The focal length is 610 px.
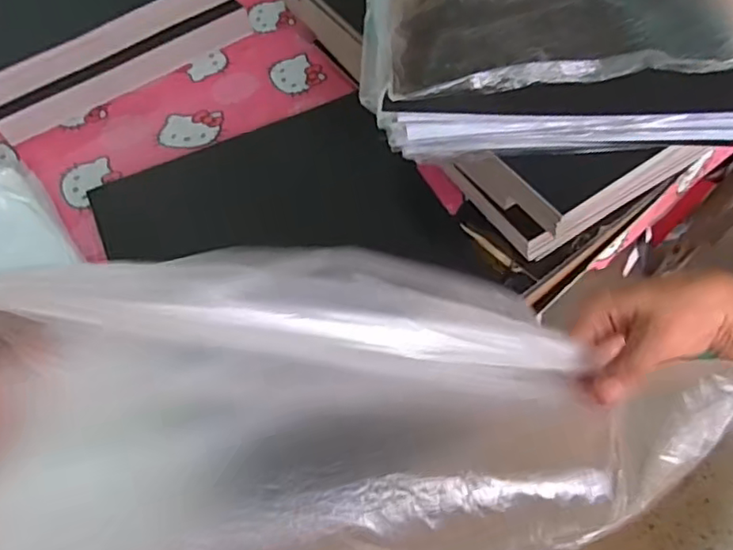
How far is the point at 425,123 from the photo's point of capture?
0.648 m

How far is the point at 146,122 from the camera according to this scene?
36.27 inches

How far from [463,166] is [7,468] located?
568 mm

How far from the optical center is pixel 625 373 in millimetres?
348

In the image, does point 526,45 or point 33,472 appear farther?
point 526,45

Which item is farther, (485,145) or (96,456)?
(485,145)

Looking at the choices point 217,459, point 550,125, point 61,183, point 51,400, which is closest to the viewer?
point 51,400

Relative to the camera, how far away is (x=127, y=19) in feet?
3.213

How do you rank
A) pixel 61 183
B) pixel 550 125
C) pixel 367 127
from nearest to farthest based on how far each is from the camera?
pixel 550 125
pixel 367 127
pixel 61 183

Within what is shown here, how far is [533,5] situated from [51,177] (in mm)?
661

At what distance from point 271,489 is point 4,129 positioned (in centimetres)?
75.0

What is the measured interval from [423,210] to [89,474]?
1.611ft

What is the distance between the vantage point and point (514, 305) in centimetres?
36.9

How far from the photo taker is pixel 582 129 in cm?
63.2

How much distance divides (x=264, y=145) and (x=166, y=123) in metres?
0.287

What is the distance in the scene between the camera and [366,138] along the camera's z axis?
0.704 meters

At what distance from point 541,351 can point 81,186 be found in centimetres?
71.5

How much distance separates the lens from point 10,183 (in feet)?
2.820

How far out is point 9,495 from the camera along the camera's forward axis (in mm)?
320

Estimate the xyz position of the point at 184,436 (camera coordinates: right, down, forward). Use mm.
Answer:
(-107, 97, 374)

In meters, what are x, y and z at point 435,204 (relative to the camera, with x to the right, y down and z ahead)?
(0.089, -0.087, 0.754)

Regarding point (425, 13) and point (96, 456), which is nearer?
point (96, 456)

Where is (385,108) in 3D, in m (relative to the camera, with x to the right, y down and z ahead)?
(0.023, -0.175, 0.650)
